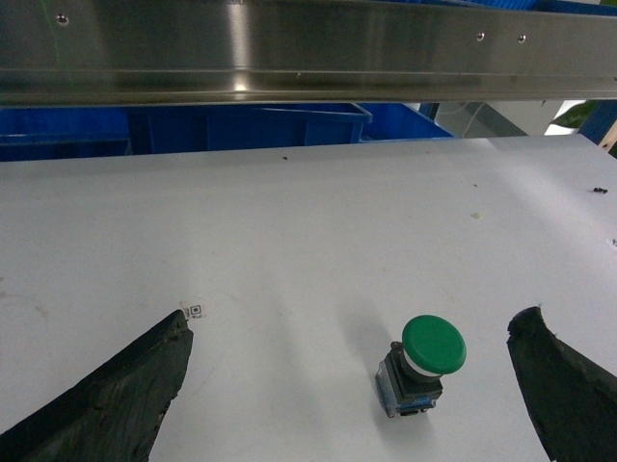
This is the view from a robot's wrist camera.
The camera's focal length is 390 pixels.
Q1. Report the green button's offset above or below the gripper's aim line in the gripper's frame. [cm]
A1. Down by 9.0 cm.

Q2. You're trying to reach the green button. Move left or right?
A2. Right.

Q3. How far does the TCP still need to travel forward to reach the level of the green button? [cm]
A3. 8.2 cm.

